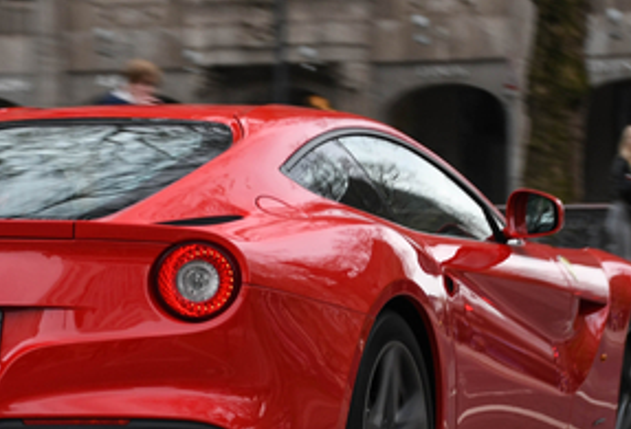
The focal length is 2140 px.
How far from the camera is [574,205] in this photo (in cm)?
2133

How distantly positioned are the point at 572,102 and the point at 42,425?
1766 centimetres

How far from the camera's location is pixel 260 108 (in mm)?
6266

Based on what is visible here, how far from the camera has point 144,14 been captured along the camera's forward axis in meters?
41.5

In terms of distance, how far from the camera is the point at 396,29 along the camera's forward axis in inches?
1553

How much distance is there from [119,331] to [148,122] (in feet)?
3.60

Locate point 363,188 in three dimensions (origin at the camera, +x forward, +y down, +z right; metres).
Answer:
(6.20, -0.08, 0.14)

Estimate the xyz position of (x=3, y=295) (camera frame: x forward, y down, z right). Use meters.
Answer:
(5.19, 0.20, -0.76)

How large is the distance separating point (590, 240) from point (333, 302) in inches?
638

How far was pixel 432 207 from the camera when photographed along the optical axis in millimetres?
6595

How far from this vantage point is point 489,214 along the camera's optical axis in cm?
705

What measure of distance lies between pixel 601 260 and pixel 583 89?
14.7m

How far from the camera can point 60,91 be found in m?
41.8

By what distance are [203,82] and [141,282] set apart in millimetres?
35496

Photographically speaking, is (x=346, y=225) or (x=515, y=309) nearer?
(x=346, y=225)

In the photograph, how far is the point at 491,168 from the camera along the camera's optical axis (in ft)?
136

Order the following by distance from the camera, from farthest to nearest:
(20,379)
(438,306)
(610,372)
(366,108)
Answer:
1. (366,108)
2. (610,372)
3. (438,306)
4. (20,379)

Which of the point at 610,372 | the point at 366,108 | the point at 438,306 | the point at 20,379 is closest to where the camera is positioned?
the point at 20,379

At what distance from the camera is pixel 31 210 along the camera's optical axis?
5451 millimetres

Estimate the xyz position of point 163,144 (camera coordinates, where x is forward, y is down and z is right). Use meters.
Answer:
(5.87, -0.19, -0.42)

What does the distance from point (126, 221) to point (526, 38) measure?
3347cm

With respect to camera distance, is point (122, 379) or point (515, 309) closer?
point (122, 379)
